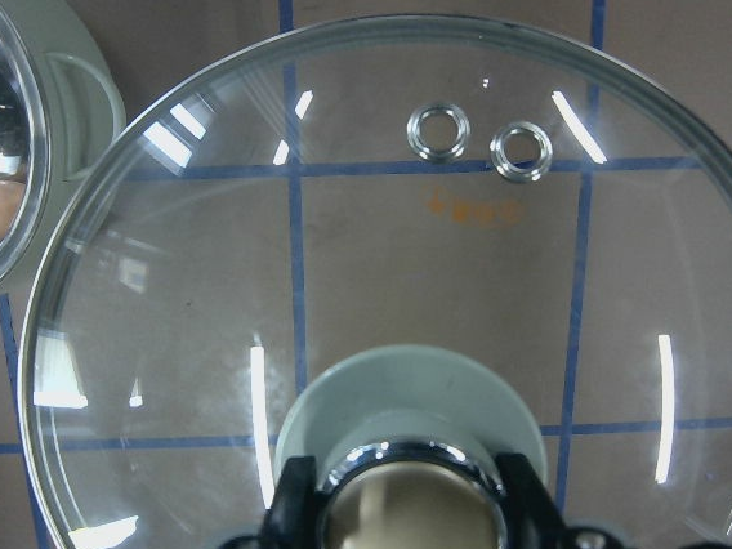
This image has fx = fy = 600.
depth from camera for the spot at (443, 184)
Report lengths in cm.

The camera is 45.0 centimeters from the spot at (443, 184).

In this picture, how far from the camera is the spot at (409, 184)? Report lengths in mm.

The camera is 425 millimeters from the spot at (409, 184).

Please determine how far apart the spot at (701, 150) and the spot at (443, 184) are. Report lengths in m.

My estimate is 0.268 meters.

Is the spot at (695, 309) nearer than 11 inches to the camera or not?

No.

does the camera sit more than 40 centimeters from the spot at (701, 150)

No.

